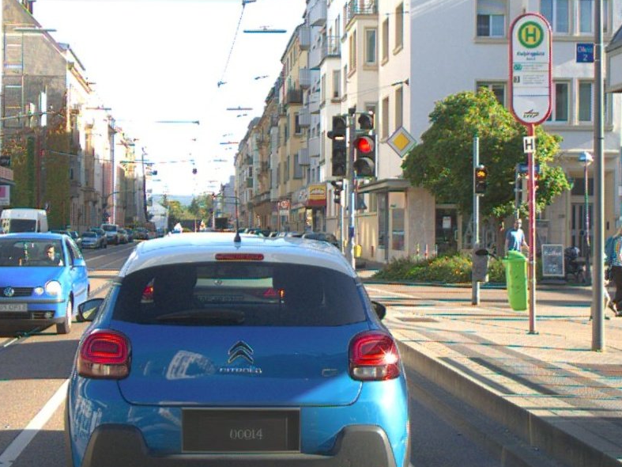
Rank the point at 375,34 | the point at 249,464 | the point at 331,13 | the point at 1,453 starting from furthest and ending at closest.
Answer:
the point at 331,13
the point at 375,34
the point at 1,453
the point at 249,464

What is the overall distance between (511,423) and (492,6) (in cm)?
4231

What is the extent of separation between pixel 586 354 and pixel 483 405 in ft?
11.2

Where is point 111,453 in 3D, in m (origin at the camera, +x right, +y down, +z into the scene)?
(-0.92, 0.96, 5.80)

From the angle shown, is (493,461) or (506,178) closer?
(493,461)

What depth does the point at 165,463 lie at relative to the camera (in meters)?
5.76

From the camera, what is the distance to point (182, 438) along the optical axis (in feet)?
19.0

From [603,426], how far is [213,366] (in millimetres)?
3193

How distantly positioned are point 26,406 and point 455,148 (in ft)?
98.2

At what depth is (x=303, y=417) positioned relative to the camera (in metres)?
5.84

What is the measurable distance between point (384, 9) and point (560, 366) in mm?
45838

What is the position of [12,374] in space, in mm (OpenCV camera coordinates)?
(-3169, 1430, 13377)

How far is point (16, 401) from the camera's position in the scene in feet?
37.0

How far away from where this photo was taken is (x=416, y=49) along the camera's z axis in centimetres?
4964

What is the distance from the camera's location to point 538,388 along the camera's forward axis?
9.94 m

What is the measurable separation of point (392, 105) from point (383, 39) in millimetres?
4018

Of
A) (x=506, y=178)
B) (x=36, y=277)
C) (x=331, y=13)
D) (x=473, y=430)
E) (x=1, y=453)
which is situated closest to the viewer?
(x=1, y=453)

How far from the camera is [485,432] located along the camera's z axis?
9.37 metres

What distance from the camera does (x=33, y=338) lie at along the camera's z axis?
17988mm

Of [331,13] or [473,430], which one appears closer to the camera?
[473,430]

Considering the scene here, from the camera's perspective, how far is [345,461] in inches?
229

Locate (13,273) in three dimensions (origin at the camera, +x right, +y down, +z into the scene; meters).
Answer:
(-4.40, 0.56, 18.68)

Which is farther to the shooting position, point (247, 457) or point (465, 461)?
point (465, 461)
